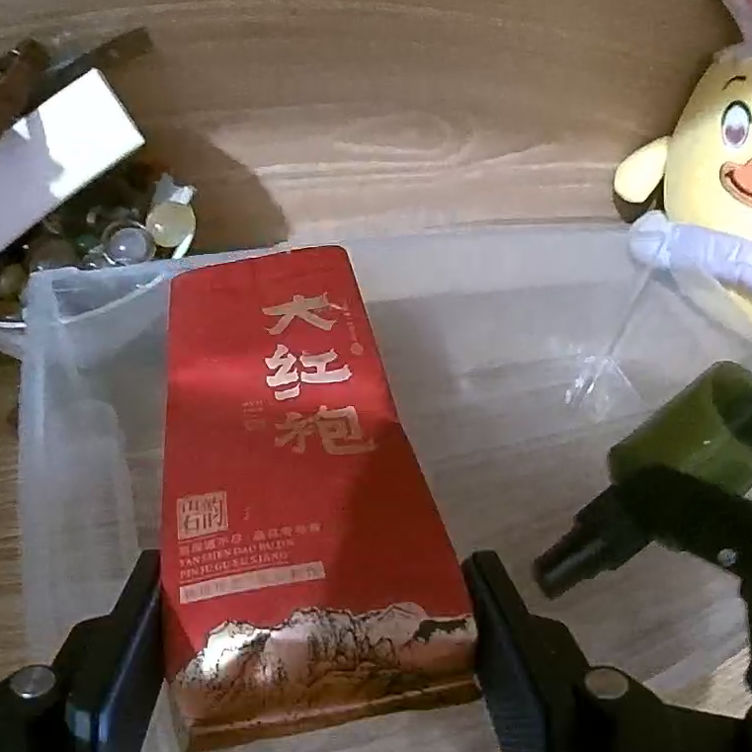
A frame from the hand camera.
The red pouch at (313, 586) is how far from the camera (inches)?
About 4.0 inches
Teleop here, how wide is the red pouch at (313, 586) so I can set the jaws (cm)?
About 5.2 centimeters
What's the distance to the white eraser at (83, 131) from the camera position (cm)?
About 18.0 centimeters
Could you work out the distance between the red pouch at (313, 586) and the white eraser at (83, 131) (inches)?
About 6.6 inches
